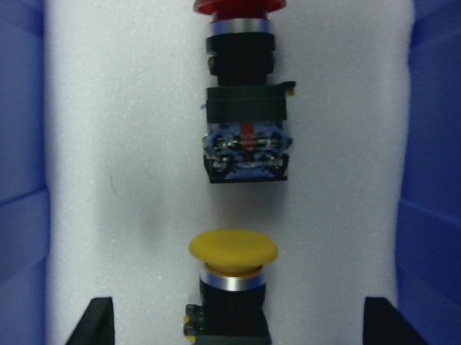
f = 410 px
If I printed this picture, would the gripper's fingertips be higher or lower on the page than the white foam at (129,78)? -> lower
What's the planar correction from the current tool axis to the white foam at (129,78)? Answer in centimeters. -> 5.1 cm left and 9.1 cm up
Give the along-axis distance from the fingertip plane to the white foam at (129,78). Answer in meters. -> 0.044 m
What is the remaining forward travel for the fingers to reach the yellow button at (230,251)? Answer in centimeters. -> 1.8 cm
